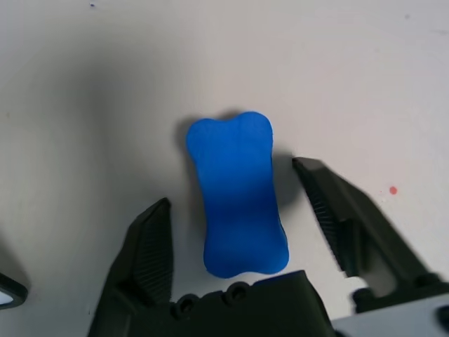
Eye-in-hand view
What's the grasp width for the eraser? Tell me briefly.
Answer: roughly 3.3 cm
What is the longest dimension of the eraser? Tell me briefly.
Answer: 7.2 cm or so.
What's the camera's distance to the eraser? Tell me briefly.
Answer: About 12.6 cm from the camera.
